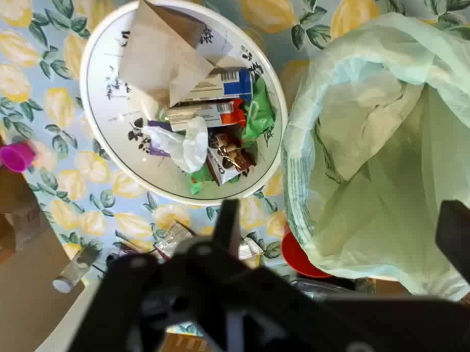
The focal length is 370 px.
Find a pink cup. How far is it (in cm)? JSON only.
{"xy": [16, 157], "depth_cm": 74.3}
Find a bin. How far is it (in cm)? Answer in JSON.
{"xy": [298, 189], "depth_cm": 41.1}
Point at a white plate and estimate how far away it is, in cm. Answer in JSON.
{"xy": [115, 121], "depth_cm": 62.7}
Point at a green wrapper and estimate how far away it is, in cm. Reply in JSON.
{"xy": [258, 113], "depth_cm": 55.1}
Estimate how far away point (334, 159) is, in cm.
49.8
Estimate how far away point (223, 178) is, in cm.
62.8
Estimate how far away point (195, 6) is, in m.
0.47
